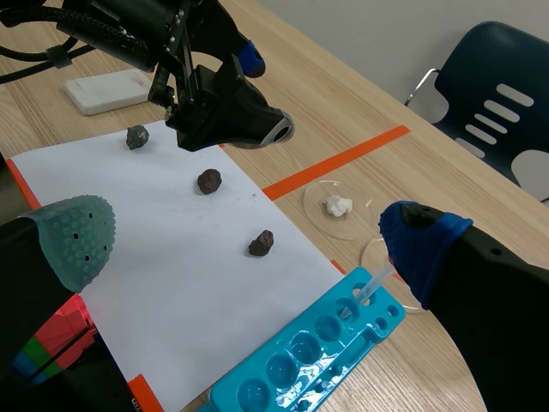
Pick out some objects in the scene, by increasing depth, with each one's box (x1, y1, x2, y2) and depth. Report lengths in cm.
1. blue test tube rack: [199, 268, 405, 412]; 21.5 cm
2. red plastic object: [35, 294, 96, 369]; 23.8 cm
3. white paper sheet: [14, 122, 341, 412]; 31.5 cm
4. dark rock: [248, 230, 274, 257]; 32.8 cm
5. dark rock: [197, 169, 222, 195]; 36.4 cm
6. clear petri dish: [361, 237, 425, 313]; 37.8 cm
7. dark rock: [126, 125, 149, 150]; 38.1 cm
8. white cotton ball: [324, 196, 353, 217]; 39.6 cm
9. clear petri dish: [303, 180, 379, 240]; 40.4 cm
10. white rectangular block: [63, 69, 151, 115]; 42.3 cm
11. dark blue chair: [405, 21, 549, 185]; 102.7 cm

